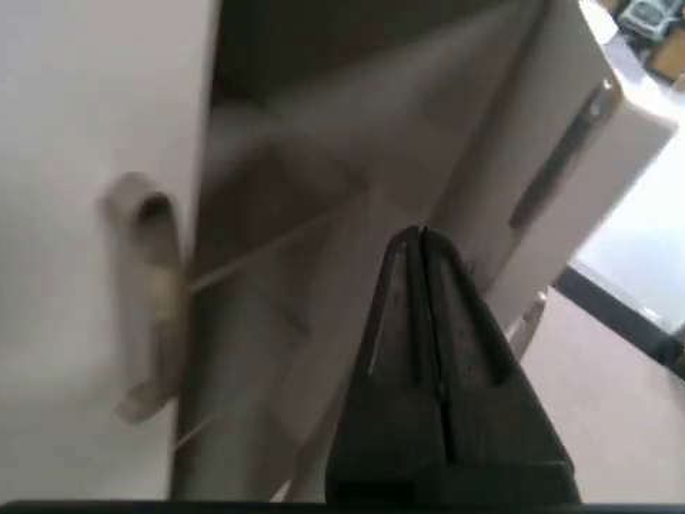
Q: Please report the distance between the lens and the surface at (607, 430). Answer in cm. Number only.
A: 108.1
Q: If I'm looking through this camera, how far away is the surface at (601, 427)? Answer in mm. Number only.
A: 1082
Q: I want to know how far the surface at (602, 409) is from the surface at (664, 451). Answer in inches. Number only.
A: 7.1
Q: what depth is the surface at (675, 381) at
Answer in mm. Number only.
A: 1286
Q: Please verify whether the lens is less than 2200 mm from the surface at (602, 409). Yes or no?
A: yes
